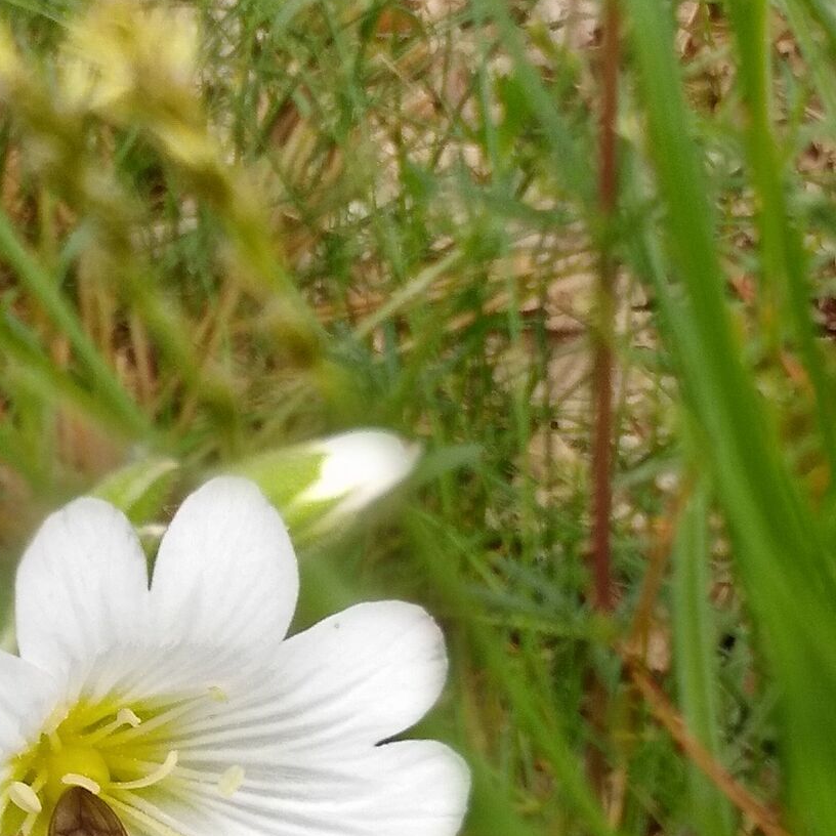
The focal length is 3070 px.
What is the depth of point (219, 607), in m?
0.11
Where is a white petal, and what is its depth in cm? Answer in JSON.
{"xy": [334, 813], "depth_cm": 11.1}
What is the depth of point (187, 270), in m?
0.16
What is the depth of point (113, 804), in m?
0.11
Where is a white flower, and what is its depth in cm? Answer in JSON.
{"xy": [187, 791], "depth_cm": 11.5}
